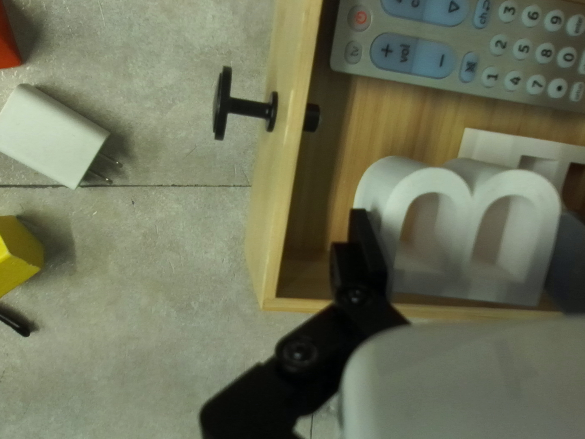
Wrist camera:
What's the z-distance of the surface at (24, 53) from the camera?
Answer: 25.1 cm
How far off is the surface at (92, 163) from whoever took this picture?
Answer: 26.7 cm
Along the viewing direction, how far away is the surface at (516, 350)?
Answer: 7.6 cm
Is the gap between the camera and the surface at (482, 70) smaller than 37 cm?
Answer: yes
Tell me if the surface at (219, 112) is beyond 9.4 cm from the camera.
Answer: yes
